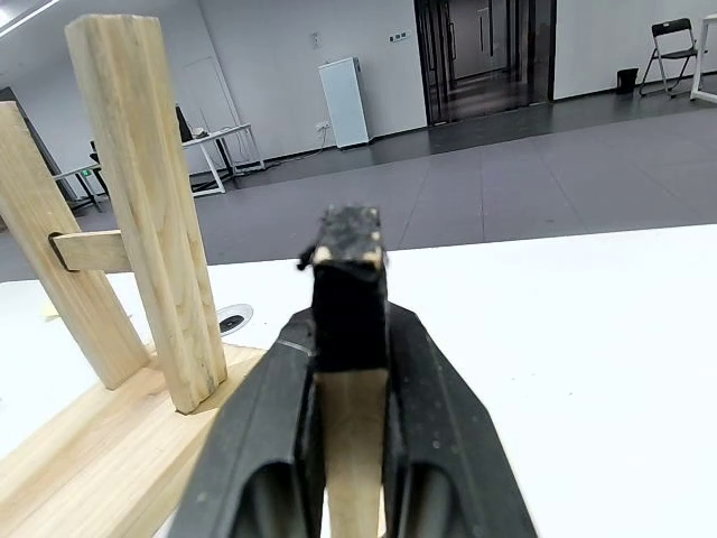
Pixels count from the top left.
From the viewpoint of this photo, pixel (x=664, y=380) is 19.9 cm away.
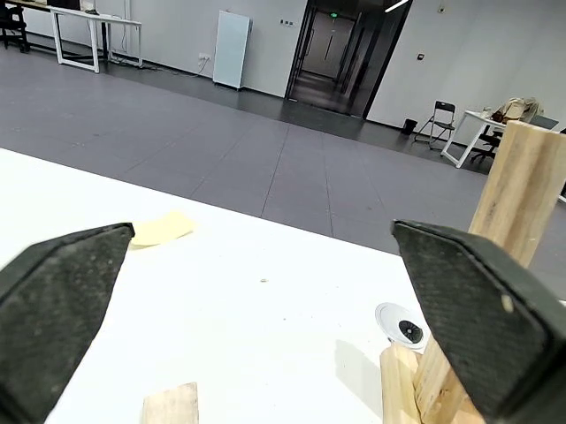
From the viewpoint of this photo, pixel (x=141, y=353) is 22.7 cm away.
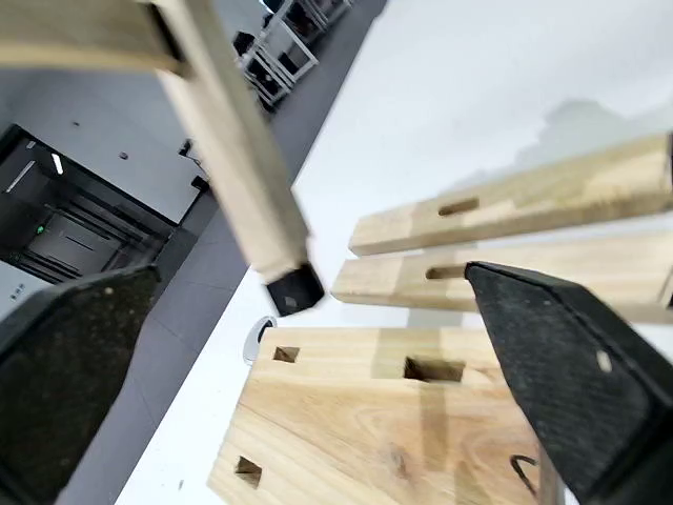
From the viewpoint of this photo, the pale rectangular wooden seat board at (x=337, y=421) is 19.3 cm away.
